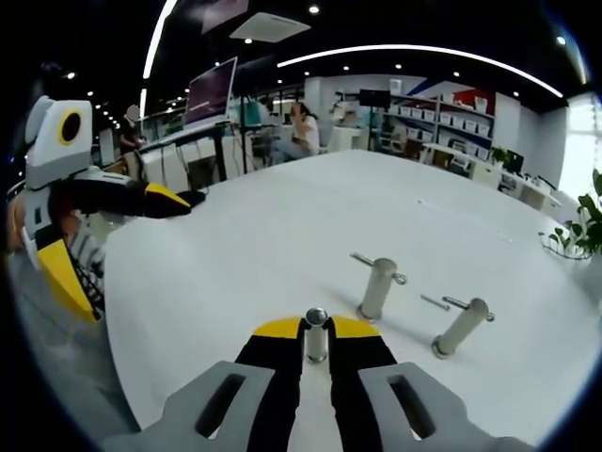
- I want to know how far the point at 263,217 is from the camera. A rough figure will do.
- 35 cm
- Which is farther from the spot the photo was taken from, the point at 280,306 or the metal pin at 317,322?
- The point at 280,306
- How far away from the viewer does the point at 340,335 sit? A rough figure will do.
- 9 cm
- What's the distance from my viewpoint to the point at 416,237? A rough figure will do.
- 29 cm
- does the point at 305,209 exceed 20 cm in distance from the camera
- Yes
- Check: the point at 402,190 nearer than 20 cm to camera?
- No
